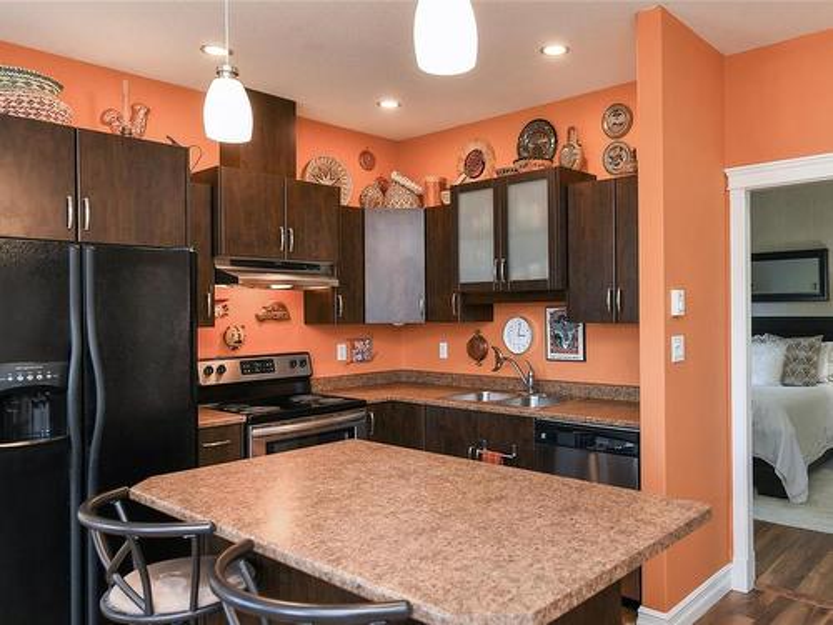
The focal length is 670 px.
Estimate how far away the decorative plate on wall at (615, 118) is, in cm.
378.7
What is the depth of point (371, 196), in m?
4.559
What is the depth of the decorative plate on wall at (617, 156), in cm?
375.4
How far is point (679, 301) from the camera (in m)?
2.945
